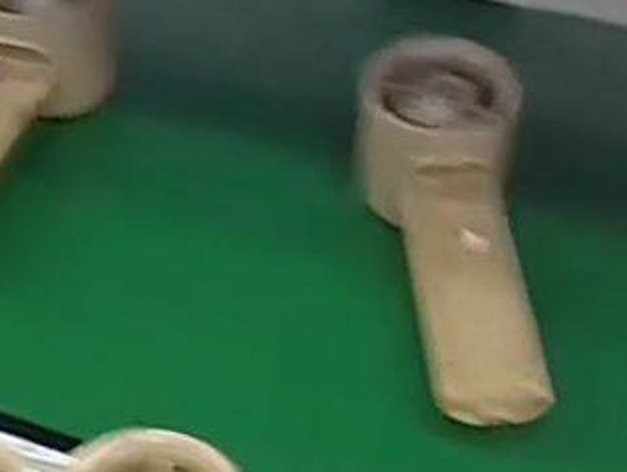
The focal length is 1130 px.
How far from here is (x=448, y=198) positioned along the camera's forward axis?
406mm

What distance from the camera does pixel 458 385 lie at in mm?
367

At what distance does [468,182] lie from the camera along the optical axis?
0.407 metres

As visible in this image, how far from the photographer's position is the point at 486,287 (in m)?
0.394

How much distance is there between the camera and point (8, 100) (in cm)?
45.1

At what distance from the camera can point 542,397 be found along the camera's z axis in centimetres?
36.0

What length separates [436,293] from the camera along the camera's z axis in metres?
0.395

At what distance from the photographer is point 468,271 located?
1.299 ft

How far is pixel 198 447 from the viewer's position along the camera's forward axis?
31.0 cm
